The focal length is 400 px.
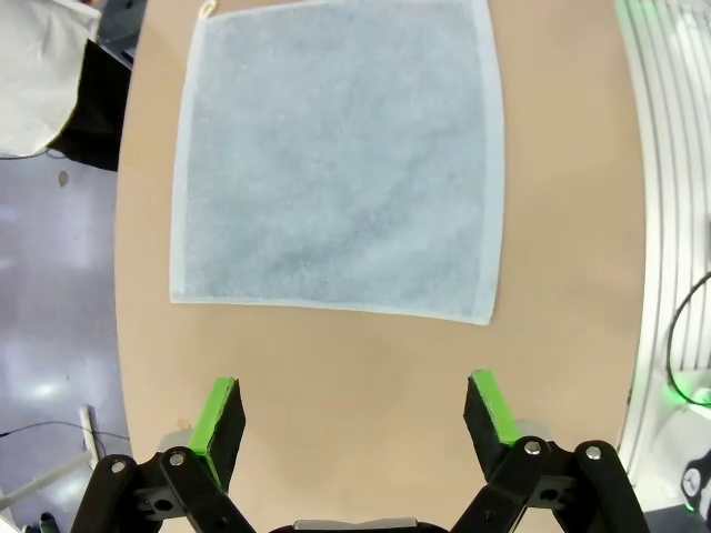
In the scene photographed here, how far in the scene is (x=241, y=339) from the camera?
41.3 cm

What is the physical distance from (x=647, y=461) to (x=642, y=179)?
1.395 ft

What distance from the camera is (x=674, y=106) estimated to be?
0.42m

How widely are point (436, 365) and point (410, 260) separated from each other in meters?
0.10

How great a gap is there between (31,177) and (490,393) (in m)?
2.40

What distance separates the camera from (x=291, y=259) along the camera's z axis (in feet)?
1.30

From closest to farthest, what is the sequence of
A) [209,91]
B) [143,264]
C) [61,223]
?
[209,91], [143,264], [61,223]

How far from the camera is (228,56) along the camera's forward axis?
400 mm

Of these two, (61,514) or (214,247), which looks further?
(61,514)

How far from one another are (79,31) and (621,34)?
3.044 ft

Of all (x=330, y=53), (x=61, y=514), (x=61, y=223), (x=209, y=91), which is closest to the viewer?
(x=330, y=53)

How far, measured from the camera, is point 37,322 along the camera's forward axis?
1.67 metres

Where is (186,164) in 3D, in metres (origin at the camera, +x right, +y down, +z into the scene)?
(-0.190, -0.123, 0.417)

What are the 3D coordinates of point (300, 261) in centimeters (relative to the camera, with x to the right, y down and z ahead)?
(-5.3, -1.2, 39.5)

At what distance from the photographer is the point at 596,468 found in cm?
7.9

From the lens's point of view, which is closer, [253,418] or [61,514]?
[253,418]

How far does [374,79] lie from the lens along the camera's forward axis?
0.37 metres

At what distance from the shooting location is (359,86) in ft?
1.23

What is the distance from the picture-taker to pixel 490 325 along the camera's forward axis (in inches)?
14.25

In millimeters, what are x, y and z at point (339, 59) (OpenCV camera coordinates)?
(-16, -221, 375)

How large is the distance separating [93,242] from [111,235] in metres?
0.13

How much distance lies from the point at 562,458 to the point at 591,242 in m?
0.31

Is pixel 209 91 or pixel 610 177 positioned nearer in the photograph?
pixel 610 177
